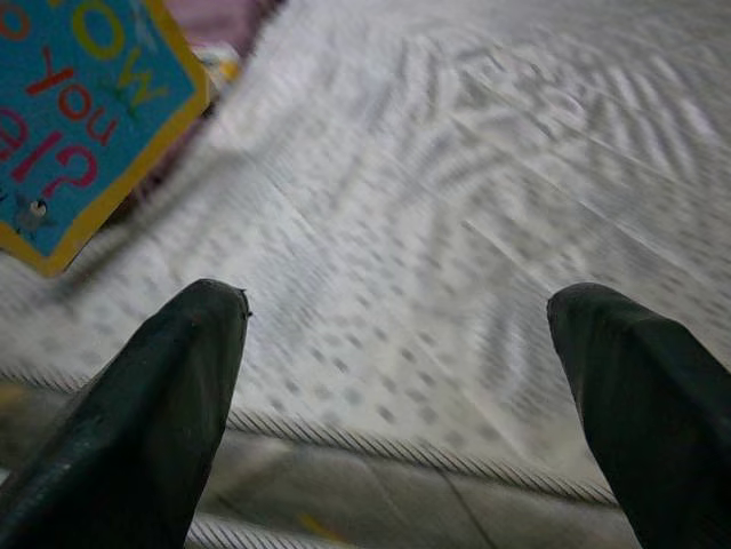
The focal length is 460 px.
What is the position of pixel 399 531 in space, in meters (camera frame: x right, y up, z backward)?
(0.017, -0.129, -0.229)

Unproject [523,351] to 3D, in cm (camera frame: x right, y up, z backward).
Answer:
(9.2, -4.7, -26.8)

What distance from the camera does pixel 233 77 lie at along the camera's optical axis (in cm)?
47.1

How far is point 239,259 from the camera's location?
0.303 metres

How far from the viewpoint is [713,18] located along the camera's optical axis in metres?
0.708

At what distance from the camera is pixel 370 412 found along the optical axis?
0.239 metres

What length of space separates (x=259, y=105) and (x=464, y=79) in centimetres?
22.7

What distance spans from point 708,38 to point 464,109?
456 millimetres

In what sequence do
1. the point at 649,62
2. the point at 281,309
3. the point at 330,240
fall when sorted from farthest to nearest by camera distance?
the point at 649,62, the point at 330,240, the point at 281,309

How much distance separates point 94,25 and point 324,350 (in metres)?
0.226

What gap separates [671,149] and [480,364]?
1.075ft

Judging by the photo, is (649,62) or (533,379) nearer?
(533,379)

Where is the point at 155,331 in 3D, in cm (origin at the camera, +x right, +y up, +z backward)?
(-3.2, -0.9, -7.0)

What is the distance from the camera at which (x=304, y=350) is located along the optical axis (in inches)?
10.30

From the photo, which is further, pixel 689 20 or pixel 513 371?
pixel 689 20

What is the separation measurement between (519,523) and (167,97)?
323 mm

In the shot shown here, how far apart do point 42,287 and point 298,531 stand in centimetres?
20.4

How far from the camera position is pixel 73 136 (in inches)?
10.31

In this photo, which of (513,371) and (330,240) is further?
(330,240)

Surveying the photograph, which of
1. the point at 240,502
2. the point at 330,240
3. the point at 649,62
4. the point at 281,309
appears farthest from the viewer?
the point at 649,62

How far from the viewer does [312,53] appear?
53.6 cm

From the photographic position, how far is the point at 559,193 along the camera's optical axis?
37.5 cm

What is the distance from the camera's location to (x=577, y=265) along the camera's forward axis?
0.319 m
